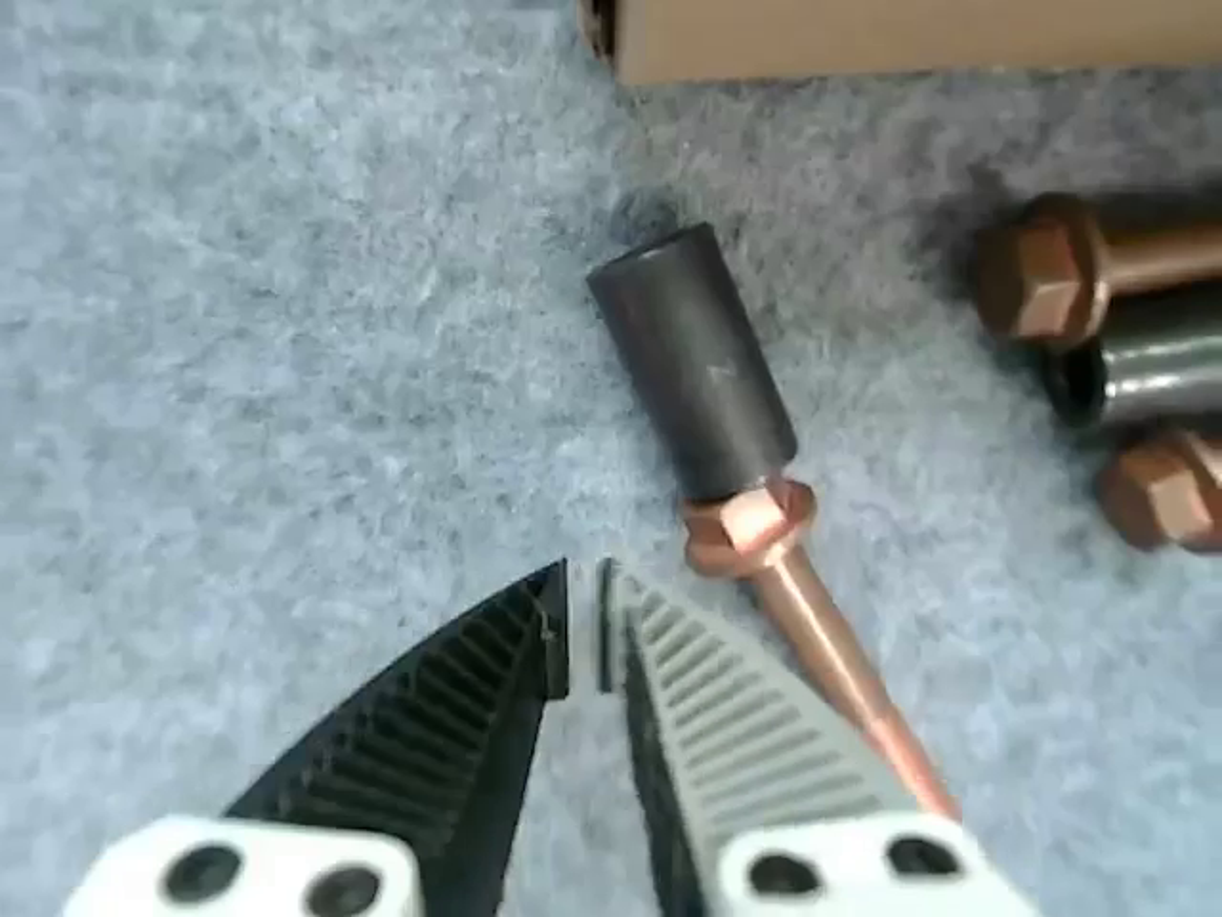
<question>Can I get the width of the black sleeve? I need it in millimetres. Number only.</question>
<answer>18</answer>
<question>What's the straight distance from the copper bolt @ [812, 619] over to the black sleeve @ [697, 365]? I need it in millimetres. Number only.</question>
<answer>44</answer>
<question>Quick question, how long is the black sleeve? I need it in millimetres. Number only.</question>
<answer>35</answer>
<question>I'd like the distance from the camera to the copper bolt. I need it in millimetres. Number only.</question>
<answer>129</answer>
